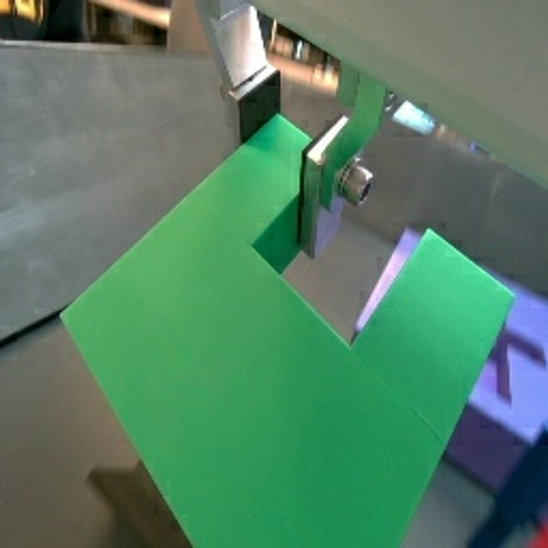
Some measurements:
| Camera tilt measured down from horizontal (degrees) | 31 |
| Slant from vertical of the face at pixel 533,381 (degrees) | 89 |
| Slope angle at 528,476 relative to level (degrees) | 89 |
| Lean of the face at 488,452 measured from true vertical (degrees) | 1 |
